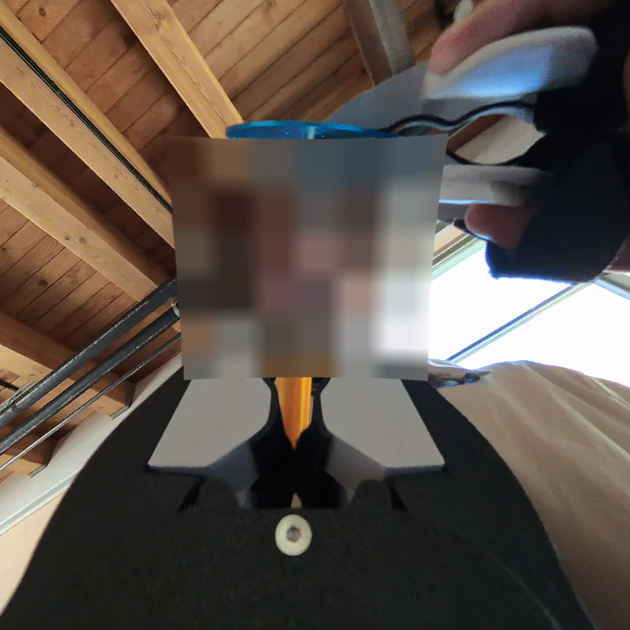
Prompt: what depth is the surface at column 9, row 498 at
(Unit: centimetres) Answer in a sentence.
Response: The surface at column 9, row 498 sits 292 centimetres from the camera.

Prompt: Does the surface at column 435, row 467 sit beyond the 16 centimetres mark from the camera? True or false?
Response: False.

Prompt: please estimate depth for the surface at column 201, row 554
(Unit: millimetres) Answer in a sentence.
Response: The surface at column 201, row 554 appears at a camera distance of 45 millimetres.

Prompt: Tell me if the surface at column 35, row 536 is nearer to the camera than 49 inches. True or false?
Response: False.

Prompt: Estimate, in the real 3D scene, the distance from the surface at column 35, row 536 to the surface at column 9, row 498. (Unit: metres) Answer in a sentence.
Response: The surface at column 35, row 536 and the surface at column 9, row 498 sit about 0.93 metres from each other.

